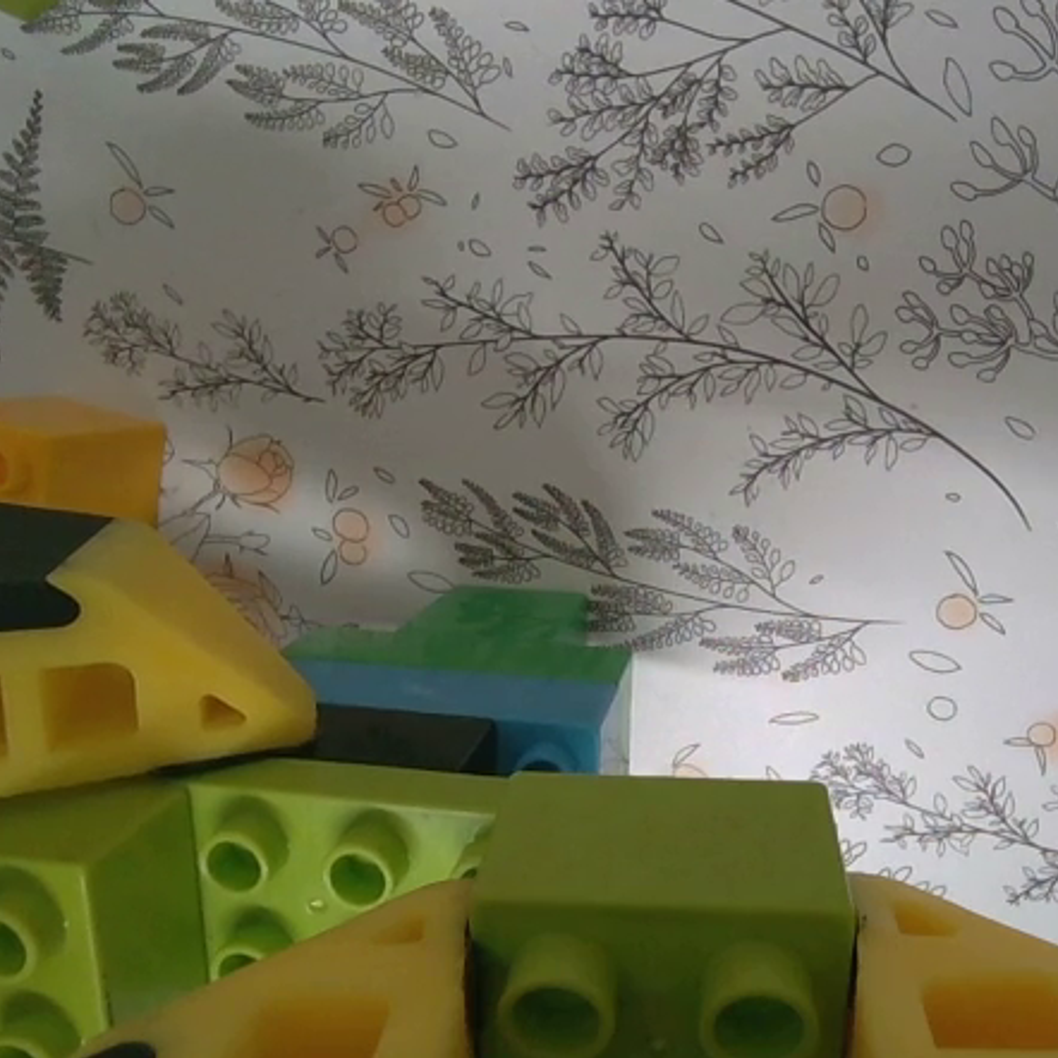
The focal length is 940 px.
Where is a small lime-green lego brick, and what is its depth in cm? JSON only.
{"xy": [305, 843], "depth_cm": 11.7}
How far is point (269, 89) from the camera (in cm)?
20.2
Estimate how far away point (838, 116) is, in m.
0.189
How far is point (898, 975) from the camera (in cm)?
7.2
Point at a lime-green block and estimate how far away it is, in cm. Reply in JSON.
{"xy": [666, 922], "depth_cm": 7.7}
